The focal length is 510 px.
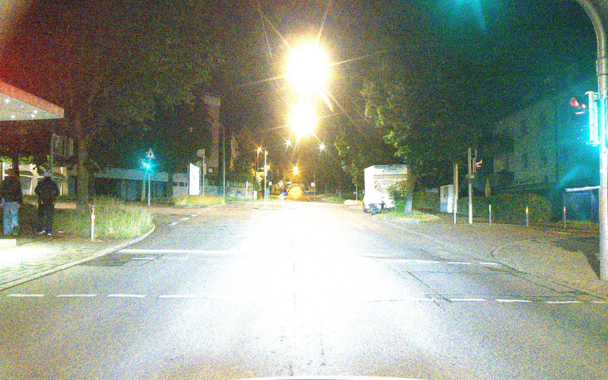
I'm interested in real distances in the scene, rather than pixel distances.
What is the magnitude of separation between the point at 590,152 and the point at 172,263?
3111cm

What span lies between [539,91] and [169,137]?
33.4 meters

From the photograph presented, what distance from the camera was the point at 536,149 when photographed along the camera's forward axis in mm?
40041

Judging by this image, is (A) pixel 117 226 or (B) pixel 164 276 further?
(A) pixel 117 226

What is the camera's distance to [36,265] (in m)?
9.54

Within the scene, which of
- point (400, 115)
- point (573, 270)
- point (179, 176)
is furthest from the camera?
point (179, 176)

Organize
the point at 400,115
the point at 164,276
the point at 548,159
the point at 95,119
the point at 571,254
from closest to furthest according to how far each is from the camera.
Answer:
the point at 164,276, the point at 571,254, the point at 95,119, the point at 400,115, the point at 548,159

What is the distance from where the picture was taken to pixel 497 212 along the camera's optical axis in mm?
28007

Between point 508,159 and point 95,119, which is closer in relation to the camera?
point 95,119

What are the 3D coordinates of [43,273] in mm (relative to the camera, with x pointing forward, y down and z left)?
(9047, 1459, 4702)

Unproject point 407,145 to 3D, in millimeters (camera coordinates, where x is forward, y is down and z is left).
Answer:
(27755, -2126, -5359)

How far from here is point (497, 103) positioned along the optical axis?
2894 cm

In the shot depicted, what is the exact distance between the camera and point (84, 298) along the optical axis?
7196 mm

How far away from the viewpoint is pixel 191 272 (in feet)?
31.0

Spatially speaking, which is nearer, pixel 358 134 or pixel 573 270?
pixel 573 270

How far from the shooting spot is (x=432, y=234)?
60.4 feet

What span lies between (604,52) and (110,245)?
451 inches

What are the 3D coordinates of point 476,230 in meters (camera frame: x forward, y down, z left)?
(19.69, 1.61, -6.46)

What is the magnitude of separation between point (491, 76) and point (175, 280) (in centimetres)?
2264

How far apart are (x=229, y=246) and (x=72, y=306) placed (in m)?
7.42

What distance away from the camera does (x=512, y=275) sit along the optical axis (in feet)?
31.4

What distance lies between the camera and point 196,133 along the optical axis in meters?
49.3

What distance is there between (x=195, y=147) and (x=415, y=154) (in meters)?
27.8
